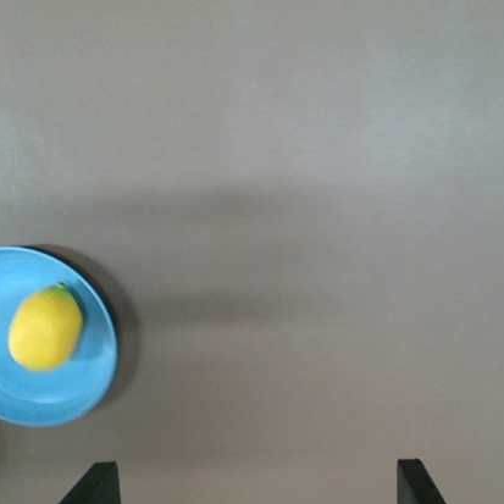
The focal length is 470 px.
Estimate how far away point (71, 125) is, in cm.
46.1
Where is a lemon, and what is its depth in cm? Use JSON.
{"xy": [45, 330], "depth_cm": 44.5}
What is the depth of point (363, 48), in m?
0.431
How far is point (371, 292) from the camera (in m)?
0.487
